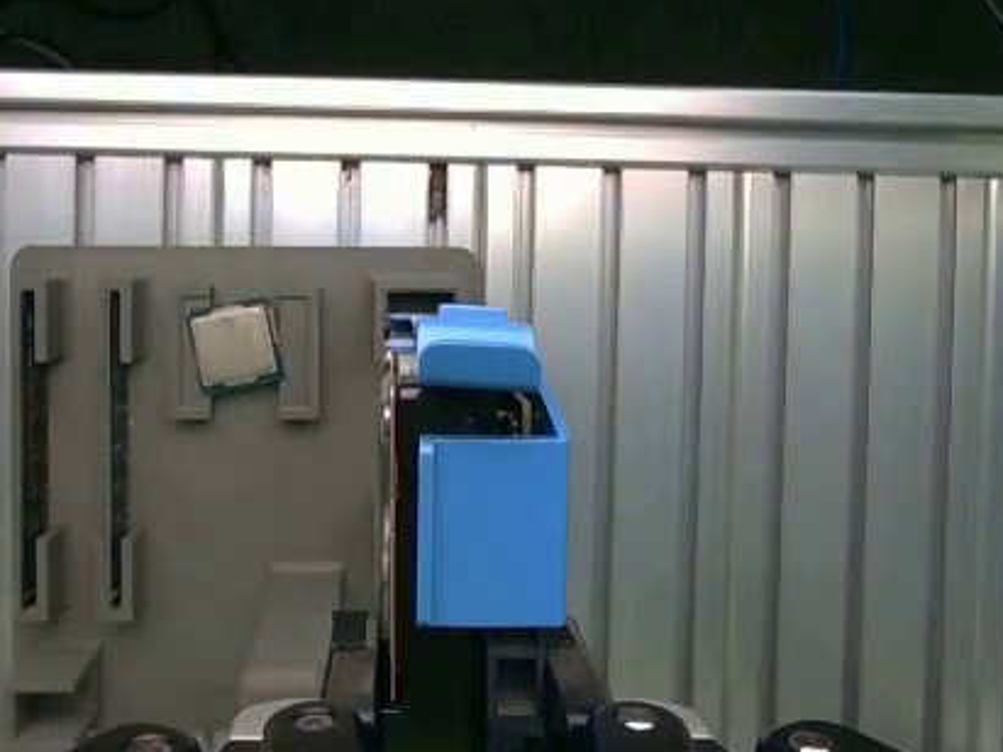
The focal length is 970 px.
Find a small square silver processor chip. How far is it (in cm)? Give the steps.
Location: (233, 335)
Edge pixels: (228, 305), (242, 387)
Size in pixels = √((242 − 228)² + (387 − 305)²) = 83 px
Actual size ≈ 3.6 cm
Distance = focal length × actual size ÷ size in pixels = 970 × 3.6 ÷ 83 = 42.1 cm
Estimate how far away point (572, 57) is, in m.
1.292
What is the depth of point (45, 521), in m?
0.422
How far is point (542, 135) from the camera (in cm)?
44.1
